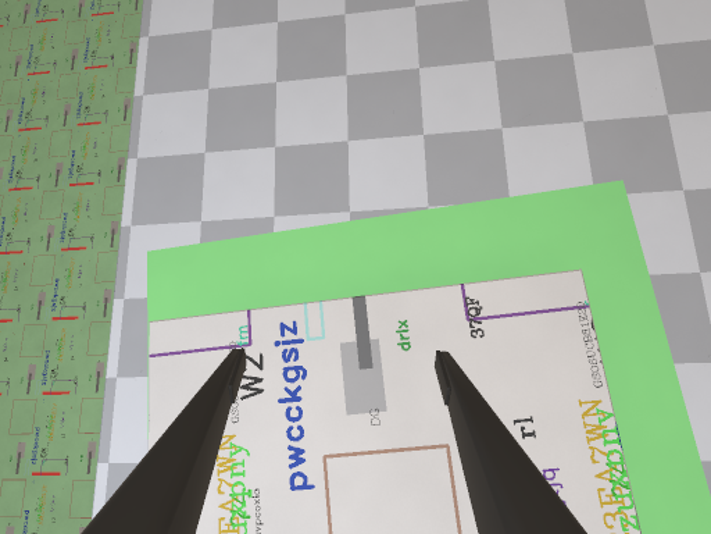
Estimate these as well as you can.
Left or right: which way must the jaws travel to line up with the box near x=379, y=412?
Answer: right
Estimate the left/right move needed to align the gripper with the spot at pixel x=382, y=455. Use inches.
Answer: 0.7 inches right
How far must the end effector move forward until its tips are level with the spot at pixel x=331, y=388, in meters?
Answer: 0.041 meters
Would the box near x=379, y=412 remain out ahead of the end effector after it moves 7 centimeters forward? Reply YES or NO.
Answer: NO
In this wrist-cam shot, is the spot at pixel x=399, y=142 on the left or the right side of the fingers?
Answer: right
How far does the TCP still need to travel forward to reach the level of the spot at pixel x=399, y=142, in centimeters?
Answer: 18.7 centimeters
